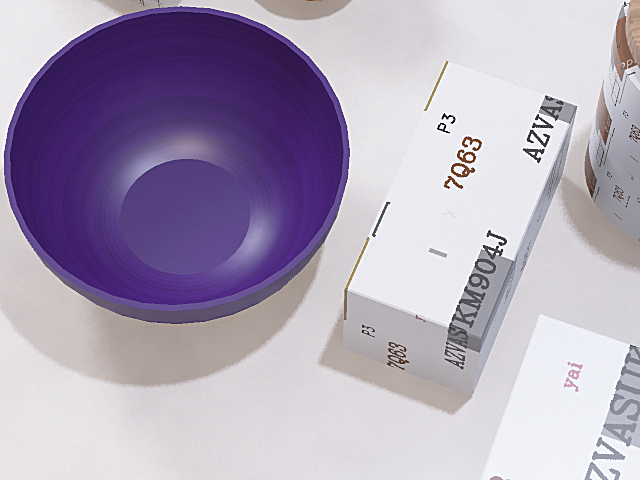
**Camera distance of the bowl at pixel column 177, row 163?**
Approximately 1.045 metres

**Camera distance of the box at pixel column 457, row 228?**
Approximately 0.956 metres

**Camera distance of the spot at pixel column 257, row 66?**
Approximately 1.025 metres

